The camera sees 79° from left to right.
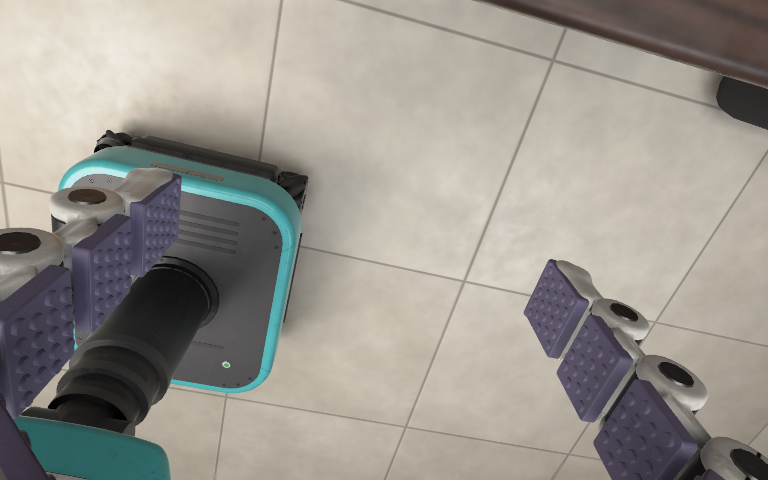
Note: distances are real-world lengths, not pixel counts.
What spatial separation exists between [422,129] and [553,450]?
4.081ft

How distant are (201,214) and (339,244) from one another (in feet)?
1.31

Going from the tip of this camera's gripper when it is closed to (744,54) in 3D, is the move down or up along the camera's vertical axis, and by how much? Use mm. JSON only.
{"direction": "up", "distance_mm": 132}

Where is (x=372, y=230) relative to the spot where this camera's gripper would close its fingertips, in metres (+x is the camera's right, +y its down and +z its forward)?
(-0.025, -0.028, 1.073)

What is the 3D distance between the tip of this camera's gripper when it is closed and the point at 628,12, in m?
0.28

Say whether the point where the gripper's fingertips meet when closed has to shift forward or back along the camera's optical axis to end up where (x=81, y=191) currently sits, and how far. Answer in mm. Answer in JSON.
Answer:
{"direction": "back", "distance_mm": 39}

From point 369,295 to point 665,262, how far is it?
823 millimetres

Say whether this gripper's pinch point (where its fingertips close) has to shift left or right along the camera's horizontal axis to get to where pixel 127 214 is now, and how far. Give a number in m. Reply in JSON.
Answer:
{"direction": "left", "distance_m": 0.059}

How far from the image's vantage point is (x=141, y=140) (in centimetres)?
100.3

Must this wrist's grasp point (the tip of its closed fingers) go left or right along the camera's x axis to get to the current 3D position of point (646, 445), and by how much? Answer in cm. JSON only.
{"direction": "right", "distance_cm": 6.0}

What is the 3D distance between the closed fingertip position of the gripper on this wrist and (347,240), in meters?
1.09

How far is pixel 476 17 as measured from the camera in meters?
0.99

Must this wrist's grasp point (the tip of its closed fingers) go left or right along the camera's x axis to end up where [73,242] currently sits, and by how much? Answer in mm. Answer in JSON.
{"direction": "left", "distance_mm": 59}

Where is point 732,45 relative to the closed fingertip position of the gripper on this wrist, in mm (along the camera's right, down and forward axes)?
(246, -137, 172)

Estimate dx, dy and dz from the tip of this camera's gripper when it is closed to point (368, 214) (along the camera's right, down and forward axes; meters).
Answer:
(-0.034, -0.068, 1.051)

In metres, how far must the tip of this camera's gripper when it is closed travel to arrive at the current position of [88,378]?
0.75

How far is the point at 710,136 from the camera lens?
112.0 cm

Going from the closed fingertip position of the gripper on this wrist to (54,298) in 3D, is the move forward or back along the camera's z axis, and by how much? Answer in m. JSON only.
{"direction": "back", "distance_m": 0.065}

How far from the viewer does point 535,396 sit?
1.51m

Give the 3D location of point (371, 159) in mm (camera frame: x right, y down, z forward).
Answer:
(-30, -196, 1132)
